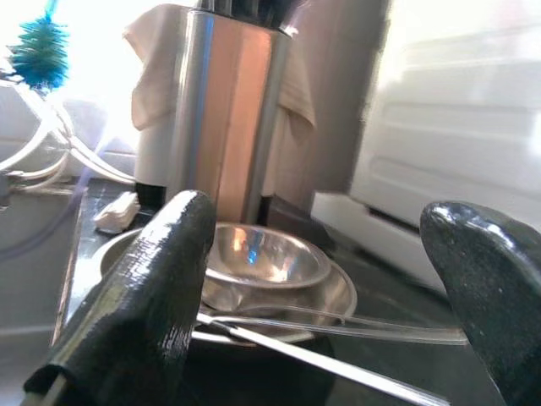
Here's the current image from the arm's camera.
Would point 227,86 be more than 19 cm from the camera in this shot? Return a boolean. true
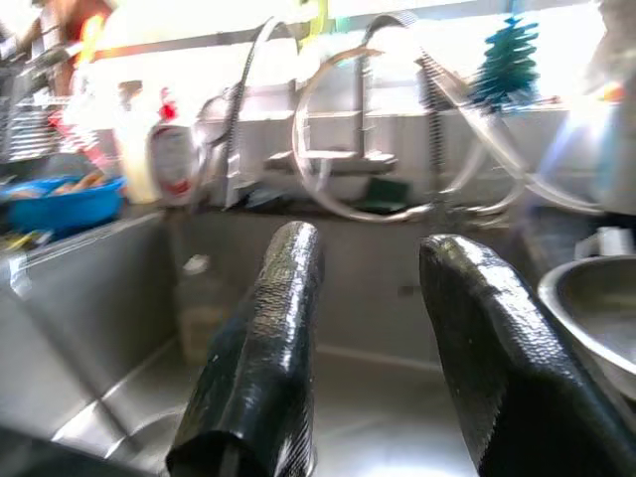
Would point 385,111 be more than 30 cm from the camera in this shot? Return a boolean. true
